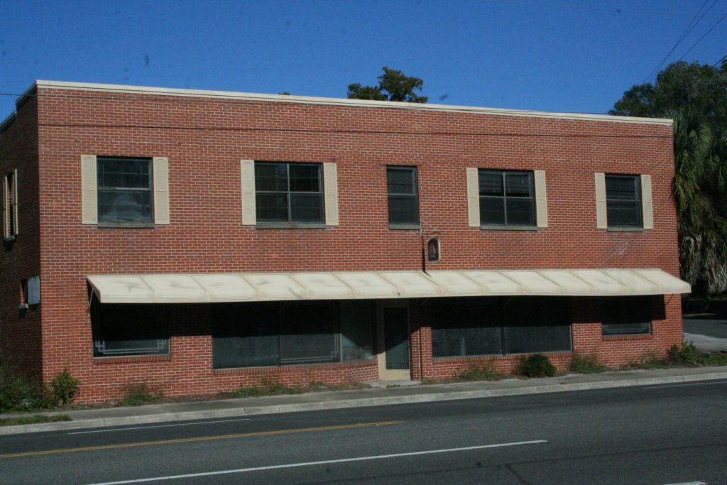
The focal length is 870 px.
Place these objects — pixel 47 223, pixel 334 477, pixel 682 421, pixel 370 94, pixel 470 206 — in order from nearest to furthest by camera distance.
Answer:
pixel 334 477, pixel 682 421, pixel 47 223, pixel 470 206, pixel 370 94

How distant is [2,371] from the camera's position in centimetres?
1945

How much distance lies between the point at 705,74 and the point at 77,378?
181ft

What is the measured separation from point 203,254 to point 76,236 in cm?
288

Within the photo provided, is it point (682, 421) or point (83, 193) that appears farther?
point (83, 193)

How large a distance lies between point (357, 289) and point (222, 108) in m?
5.43

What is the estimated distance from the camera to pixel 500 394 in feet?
65.5

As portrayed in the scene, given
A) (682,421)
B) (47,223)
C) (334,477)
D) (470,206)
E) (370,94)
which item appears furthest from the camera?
(370,94)

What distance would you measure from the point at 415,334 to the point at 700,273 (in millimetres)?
10264

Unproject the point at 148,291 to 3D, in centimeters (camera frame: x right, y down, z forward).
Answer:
(-466, 106, 1881)

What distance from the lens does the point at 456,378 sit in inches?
878

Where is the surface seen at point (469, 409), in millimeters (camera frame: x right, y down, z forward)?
(1949, 3063, 15914)

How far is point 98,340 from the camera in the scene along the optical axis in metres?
19.5

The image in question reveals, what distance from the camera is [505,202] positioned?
23500 millimetres

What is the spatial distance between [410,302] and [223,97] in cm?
698

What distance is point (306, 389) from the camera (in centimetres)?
2061

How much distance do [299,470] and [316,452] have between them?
127 cm

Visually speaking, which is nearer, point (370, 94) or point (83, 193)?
point (83, 193)

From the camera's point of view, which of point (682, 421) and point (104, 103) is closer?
point (682, 421)

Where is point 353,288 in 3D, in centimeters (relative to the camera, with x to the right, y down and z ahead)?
(-23, 109, 2053)

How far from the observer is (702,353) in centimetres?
2541

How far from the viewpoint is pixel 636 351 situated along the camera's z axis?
24.4 m

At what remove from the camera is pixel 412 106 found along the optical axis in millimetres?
22703
